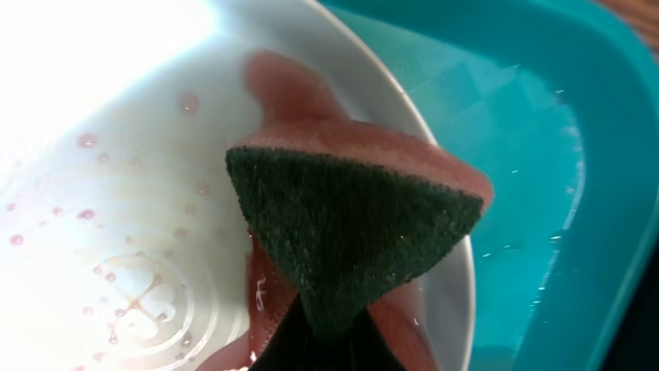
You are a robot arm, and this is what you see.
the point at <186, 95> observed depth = 9 cm
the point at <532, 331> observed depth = 11 cm
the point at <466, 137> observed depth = 10 cm
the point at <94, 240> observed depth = 9 cm
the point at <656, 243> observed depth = 9 cm
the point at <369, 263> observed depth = 7 cm
